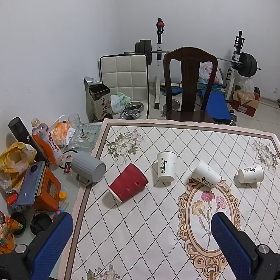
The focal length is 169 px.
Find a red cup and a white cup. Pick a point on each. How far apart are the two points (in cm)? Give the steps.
Red cup: pixel (128, 181), depth ≈ 49.5 cm
White cup: pixel (166, 166), depth ≈ 53.2 cm
Difference in the image plane ≈ 12.5 cm
Depth difference = 53.2 - 49.5 = 3.7 cm
Total distance = sqrt(difference in the image plane^2 + depth difference^2) = sqrt(12.5^2 + 3.7^2) = 13.0 cm
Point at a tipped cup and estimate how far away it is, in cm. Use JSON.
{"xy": [205, 173], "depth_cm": 50.6}
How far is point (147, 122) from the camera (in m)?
0.75
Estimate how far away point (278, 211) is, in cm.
45.1
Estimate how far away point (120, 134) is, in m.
0.71
